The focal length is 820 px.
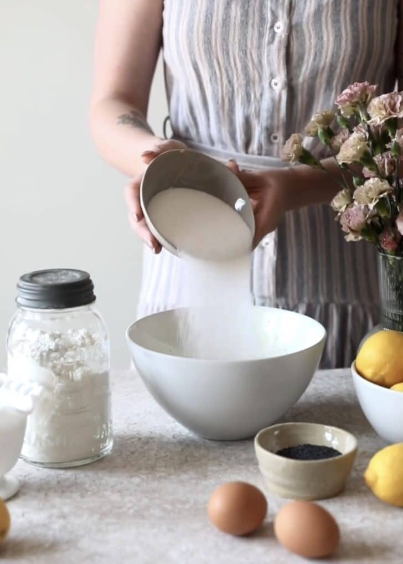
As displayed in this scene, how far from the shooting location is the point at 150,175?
1032 millimetres

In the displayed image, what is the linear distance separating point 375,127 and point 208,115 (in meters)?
0.51

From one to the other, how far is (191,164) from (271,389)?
0.32m

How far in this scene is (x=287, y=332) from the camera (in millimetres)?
1086

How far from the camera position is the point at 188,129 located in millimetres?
1441

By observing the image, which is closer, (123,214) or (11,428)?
(11,428)

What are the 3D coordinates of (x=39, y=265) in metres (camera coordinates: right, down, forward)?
(-0.44, -0.04, 2.23)

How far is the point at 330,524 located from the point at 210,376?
0.25m

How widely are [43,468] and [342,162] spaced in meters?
0.48

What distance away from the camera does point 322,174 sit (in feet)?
4.19

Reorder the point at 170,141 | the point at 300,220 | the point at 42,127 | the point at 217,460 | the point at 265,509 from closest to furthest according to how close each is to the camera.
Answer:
the point at 265,509 → the point at 217,460 → the point at 170,141 → the point at 300,220 → the point at 42,127

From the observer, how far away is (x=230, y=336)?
42.7 inches

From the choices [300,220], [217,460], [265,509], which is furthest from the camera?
[300,220]

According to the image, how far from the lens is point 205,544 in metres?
0.74

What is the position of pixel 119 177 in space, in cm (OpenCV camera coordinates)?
(-21, -28, 217)

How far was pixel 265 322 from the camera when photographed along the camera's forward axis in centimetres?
110

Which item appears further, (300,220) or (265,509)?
(300,220)

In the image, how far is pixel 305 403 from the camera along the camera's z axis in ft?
3.56

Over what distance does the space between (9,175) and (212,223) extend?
1.19 meters

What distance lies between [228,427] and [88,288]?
0.23m

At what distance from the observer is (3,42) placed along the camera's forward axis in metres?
2.05

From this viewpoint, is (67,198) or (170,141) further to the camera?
(67,198)

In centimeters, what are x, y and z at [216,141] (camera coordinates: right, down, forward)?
(3, -24, 141)
